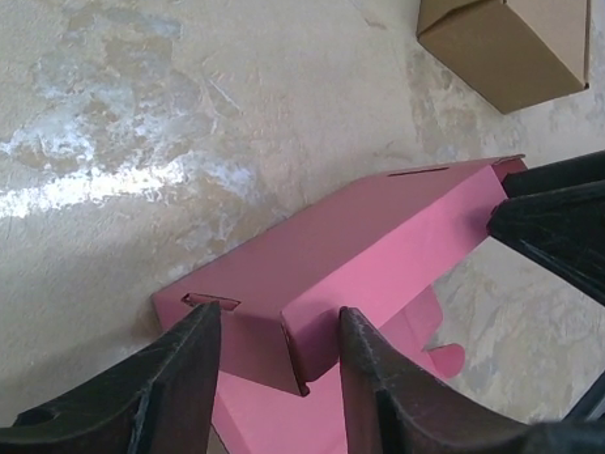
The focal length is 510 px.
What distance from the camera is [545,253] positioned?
17.1cm

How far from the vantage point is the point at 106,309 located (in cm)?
18.8

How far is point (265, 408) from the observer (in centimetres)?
21.9

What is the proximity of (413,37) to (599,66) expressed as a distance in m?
0.315

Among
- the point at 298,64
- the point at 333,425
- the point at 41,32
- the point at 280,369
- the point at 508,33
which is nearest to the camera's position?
the point at 280,369

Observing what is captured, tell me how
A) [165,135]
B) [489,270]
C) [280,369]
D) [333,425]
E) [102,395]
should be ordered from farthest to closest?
[489,270]
[333,425]
[165,135]
[280,369]
[102,395]

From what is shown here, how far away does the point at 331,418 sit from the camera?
0.790 ft

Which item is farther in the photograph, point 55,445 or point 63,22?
point 63,22

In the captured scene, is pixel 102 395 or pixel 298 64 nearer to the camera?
pixel 102 395

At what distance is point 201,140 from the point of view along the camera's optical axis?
222 mm

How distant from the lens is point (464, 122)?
13.86 inches

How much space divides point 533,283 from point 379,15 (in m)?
0.231

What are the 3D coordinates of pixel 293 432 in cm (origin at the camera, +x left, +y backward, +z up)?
(0.4, -22.7, -9.2)

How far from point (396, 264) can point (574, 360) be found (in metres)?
0.333

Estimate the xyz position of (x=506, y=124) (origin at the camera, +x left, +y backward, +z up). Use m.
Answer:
(-0.156, -0.389, 0.078)

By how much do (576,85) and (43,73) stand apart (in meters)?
0.321

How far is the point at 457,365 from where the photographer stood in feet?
1.012

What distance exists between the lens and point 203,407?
0.384 feet

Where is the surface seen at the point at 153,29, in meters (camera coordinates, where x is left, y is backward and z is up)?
(0.062, -0.213, 0.082)

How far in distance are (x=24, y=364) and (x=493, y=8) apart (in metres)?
0.290

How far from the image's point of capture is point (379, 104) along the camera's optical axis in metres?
0.298

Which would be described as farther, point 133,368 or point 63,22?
point 63,22

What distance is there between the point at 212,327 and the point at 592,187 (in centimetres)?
12.6
